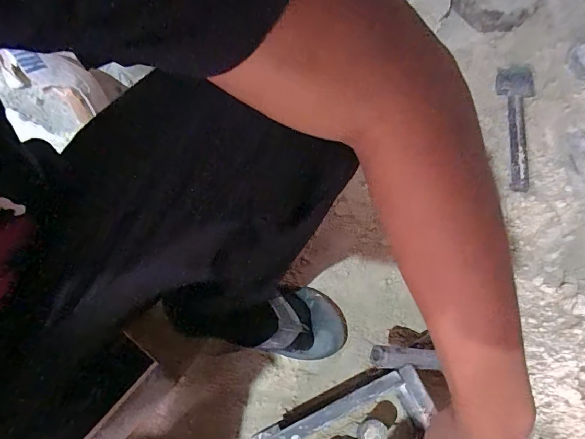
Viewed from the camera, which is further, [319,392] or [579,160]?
[579,160]

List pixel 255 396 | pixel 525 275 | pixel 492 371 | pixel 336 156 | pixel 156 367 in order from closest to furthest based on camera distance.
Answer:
pixel 492 371
pixel 336 156
pixel 156 367
pixel 255 396
pixel 525 275

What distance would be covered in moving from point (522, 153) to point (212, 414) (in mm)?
728

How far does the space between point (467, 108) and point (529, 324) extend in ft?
1.728

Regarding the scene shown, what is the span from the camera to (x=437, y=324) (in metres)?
0.237

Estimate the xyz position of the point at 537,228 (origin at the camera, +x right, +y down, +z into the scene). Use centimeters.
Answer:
(44.9, 1.7, 65.7)

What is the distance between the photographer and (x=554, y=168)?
2.326ft

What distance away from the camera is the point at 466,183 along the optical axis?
210 millimetres

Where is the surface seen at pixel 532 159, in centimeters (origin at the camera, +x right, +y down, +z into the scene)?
(47.8, -11.7, 72.1)

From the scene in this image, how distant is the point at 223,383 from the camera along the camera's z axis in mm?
571

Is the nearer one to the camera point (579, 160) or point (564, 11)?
point (579, 160)

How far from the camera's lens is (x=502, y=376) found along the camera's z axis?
23.3 cm

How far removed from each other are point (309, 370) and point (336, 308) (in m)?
0.108

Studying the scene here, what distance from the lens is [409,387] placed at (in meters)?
0.455

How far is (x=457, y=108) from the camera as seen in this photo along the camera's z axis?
0.200 m

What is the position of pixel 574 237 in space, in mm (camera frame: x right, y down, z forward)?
(510, 33, 641)

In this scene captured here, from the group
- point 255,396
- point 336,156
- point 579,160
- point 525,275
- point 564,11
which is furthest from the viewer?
point 564,11

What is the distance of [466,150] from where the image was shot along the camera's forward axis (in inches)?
8.07

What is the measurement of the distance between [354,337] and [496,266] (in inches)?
16.45

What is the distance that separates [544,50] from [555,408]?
2.459 ft

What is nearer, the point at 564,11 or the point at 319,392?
the point at 319,392

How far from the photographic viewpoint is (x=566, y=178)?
68.8 centimetres

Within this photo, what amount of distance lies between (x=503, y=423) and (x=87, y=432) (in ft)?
1.484
